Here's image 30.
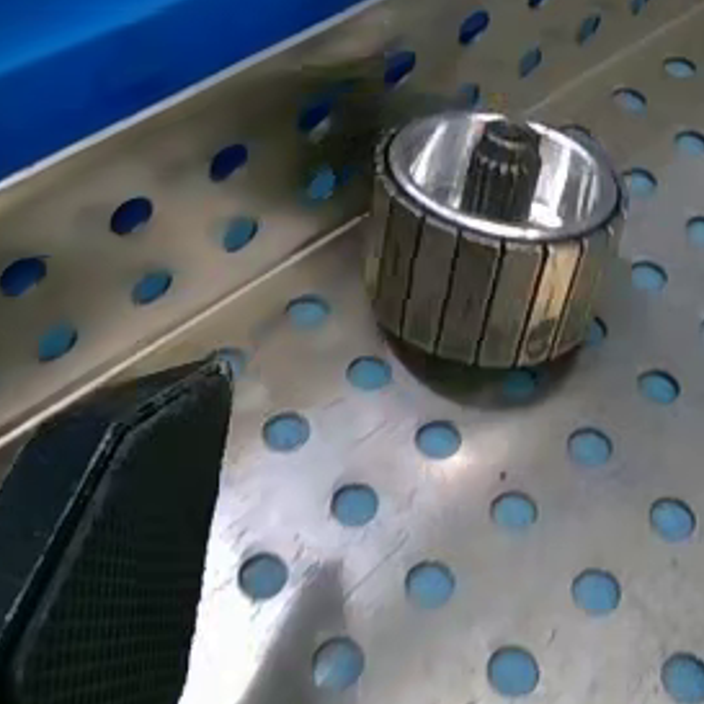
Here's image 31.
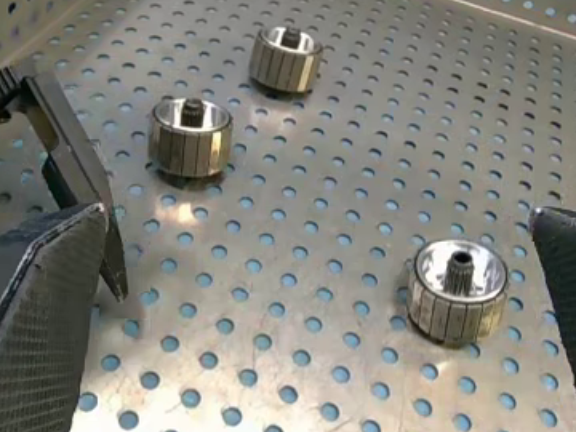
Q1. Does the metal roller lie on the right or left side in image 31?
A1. left

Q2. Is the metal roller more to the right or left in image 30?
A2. right

